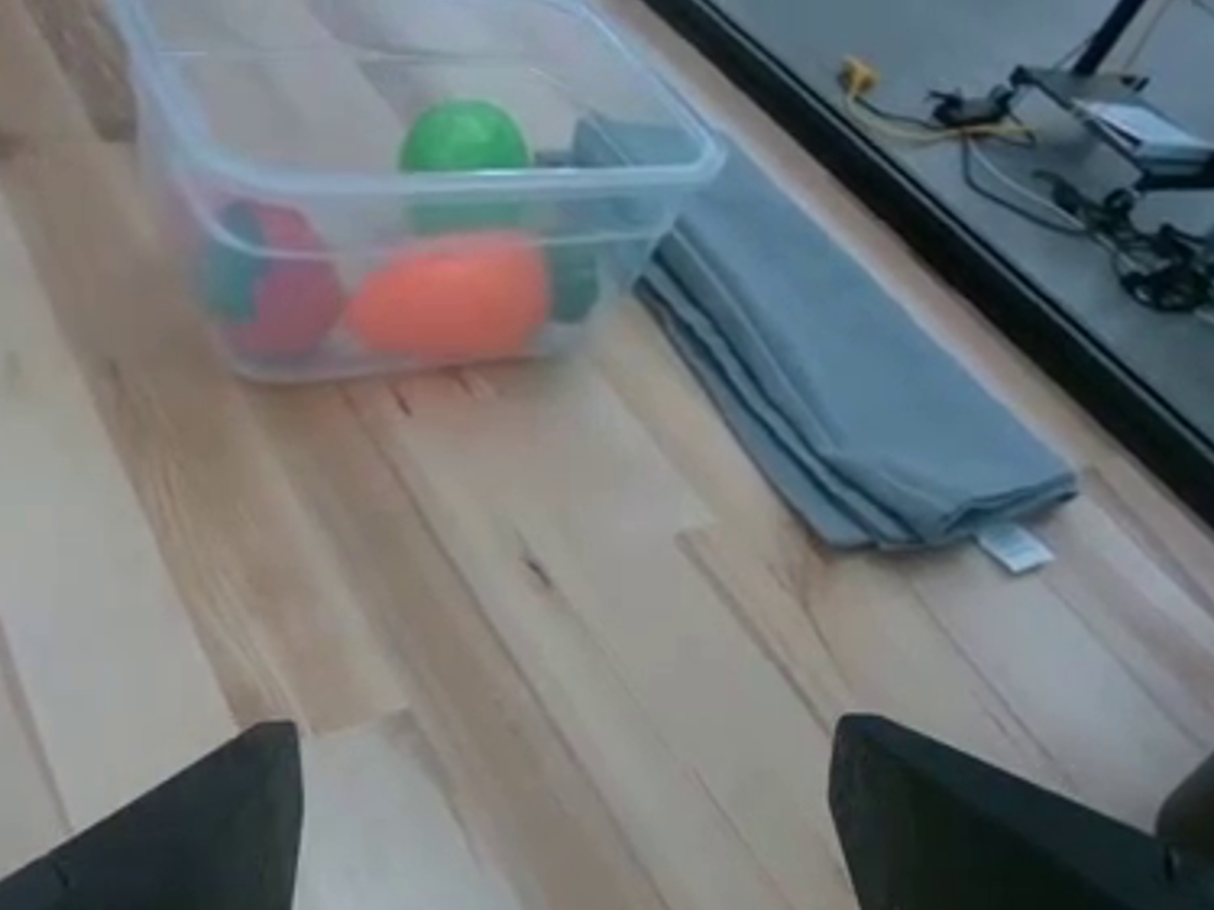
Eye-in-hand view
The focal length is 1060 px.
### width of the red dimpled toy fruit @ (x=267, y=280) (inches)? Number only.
1.6

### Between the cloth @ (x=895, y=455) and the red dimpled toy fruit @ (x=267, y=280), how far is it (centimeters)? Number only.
22.9

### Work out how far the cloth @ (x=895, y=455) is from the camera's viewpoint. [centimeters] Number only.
37.9

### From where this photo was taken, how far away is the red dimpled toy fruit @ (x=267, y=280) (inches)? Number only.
11.7

